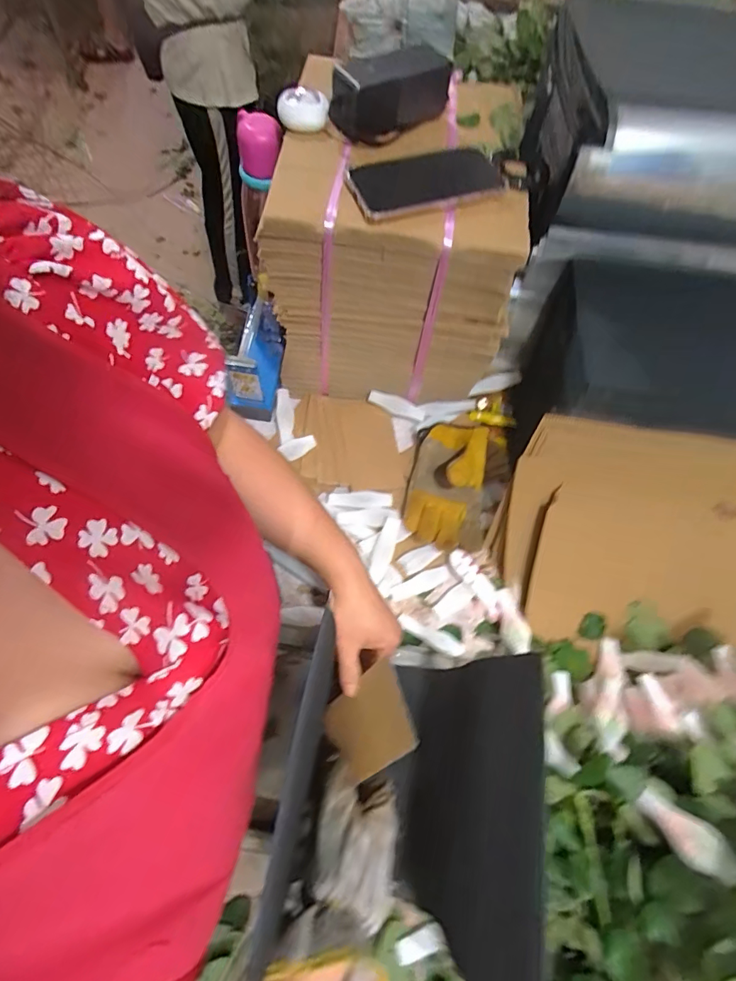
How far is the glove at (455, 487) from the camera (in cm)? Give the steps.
Edges: (451, 423), (451, 549)
Real span ≈ 17.9 cm
Span in pixels = 549 − 423 = 126 px
Focal length ≈ 460 px
Distance = focal length × real span ÷ span in pixels = 460 × 17.9 ÷ 126 = 65.3 cm
